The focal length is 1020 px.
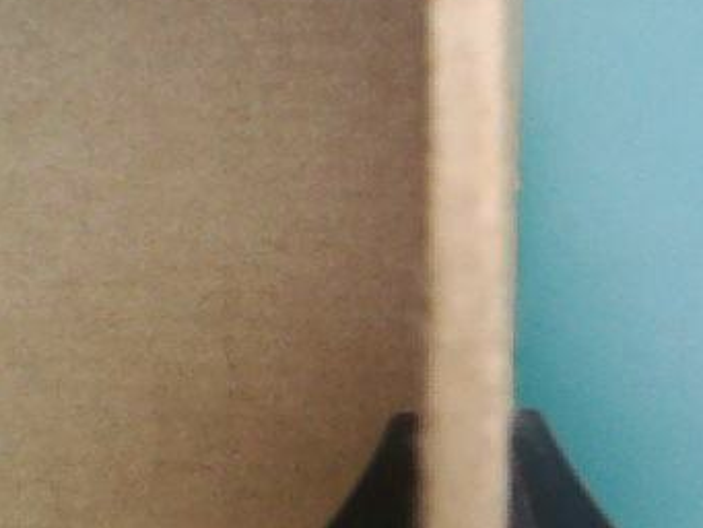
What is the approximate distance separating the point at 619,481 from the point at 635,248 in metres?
0.055

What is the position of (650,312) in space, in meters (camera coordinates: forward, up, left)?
(0.240, -0.012, -0.072)

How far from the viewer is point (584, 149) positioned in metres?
0.245

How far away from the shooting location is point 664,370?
0.238 metres

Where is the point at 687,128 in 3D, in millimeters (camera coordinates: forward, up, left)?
(241, 33, -82)

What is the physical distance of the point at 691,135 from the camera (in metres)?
0.240

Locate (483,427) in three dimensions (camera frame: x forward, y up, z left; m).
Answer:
(0.074, -0.012, -0.010)

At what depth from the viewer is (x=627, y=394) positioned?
24.0 centimetres

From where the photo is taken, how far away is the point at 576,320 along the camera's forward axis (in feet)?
0.797

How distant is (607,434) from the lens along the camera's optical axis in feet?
0.787

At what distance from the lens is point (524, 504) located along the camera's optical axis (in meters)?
0.095

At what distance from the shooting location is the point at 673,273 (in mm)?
239

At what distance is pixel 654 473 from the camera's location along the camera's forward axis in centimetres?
23.7
